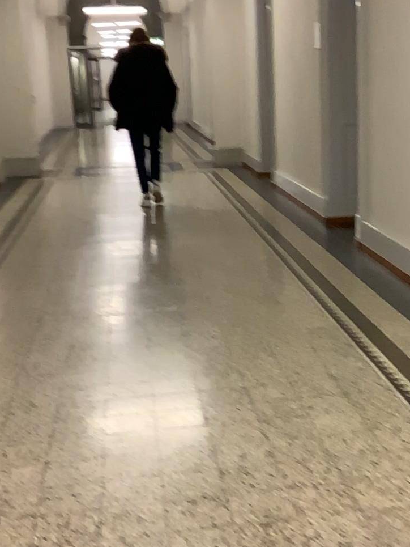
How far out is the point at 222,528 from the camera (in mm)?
2727

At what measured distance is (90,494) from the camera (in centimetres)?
300

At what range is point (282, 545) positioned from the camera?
260 cm

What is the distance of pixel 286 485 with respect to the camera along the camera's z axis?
2978mm

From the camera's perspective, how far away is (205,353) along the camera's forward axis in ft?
14.3

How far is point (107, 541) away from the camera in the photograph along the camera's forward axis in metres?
2.70

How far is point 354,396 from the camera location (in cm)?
372

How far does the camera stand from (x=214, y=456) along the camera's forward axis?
3235mm

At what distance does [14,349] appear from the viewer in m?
4.53
